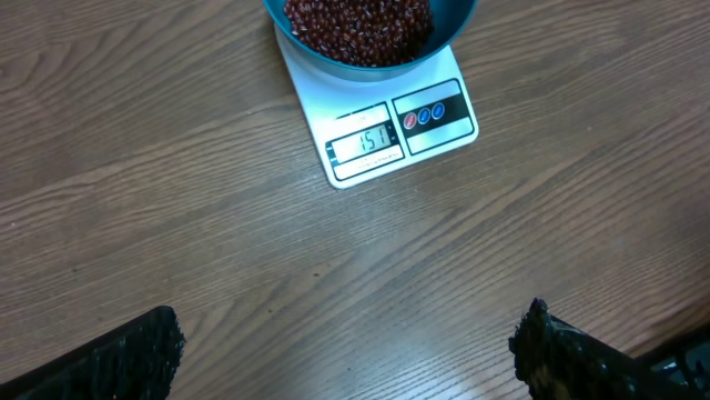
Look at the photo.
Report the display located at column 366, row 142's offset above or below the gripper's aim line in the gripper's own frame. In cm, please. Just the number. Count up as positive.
-2.6
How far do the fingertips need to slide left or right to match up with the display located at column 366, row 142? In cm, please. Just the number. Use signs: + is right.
1.0
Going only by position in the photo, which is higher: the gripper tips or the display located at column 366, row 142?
the display located at column 366, row 142
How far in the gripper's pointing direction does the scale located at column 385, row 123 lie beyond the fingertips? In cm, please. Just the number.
26.2
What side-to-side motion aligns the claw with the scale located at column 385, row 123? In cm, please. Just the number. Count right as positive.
2.7
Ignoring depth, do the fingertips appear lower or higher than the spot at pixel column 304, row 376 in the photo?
higher
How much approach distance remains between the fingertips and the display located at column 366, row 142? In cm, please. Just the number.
25.3
